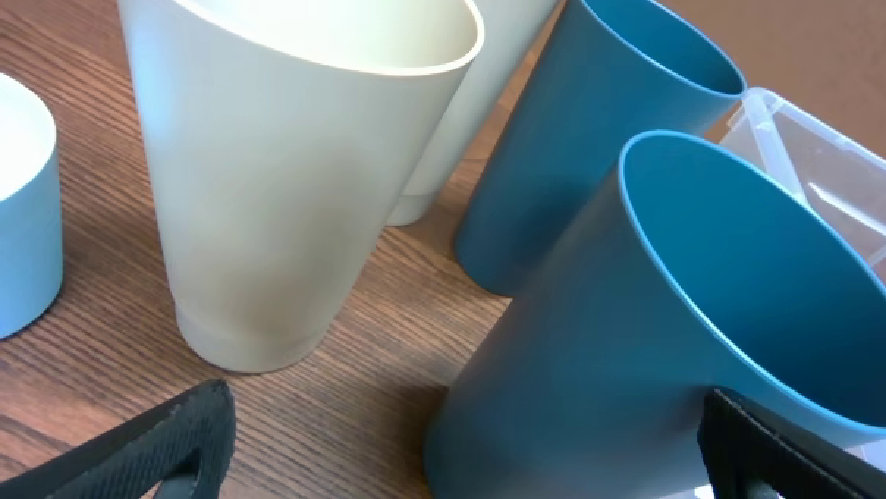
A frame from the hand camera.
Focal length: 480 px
If the small blue cup seen at (31, 210) should be pushed away from the dark blue cup seen at (634, 75), do the fingers go on its left or right side in the camera image?
[A] right
[B] left
Answer:
[A] right
Filling the blank in 'the dark blue cup seen at (634, 75) is to the ___ of the small blue cup seen at (31, 210)', which word makes it true, right or left?
[A] left
[B] right
Answer:
[B] right
Treating the picture as a map oriented with north at the top, which is further south: the dark blue cup seen at (634, 75) or the small blue cup seen at (31, 210)?
[A] the dark blue cup
[B] the small blue cup
Answer:
[B] the small blue cup
